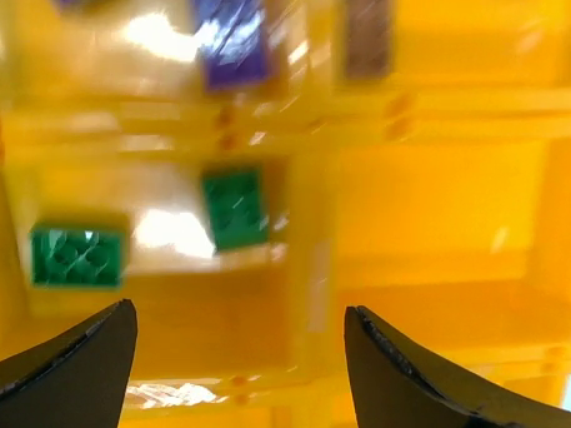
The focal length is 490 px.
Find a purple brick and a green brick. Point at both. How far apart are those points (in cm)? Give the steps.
Purple brick: at (230, 11), depth ≈ 22.6 cm
Green brick: at (233, 193), depth ≈ 25.9 cm
Offset in the image plane ≈ 8.0 cm
Depth offset = 25.9 - 22.6 = 3.3 cm
Straight-line distance = sqrt(offset in the image plane^2 + depth offset^2) = sqrt(8.0^2 + 3.3^2) = 8.7 cm
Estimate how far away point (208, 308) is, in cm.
29.0
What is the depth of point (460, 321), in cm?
26.4
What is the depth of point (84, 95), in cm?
24.8
